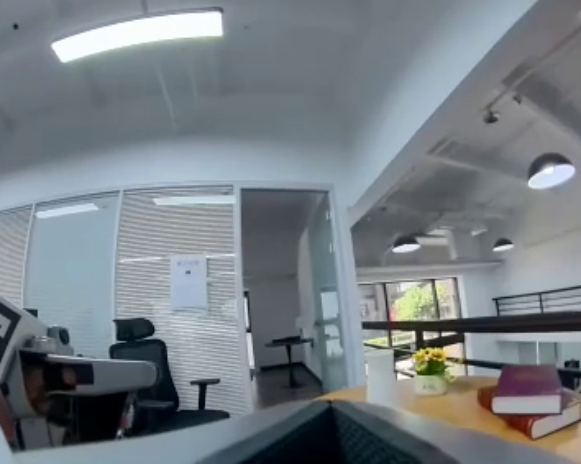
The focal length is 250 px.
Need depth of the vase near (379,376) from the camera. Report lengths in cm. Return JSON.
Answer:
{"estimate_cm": 48.9}
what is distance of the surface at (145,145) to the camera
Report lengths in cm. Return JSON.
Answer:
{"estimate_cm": 242.8}
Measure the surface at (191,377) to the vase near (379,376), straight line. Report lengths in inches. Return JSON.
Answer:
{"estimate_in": 70.0}
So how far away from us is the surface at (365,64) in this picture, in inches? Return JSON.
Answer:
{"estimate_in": 80.2}
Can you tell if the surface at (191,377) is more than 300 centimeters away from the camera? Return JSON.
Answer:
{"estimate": false}
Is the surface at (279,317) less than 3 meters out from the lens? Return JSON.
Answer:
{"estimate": false}
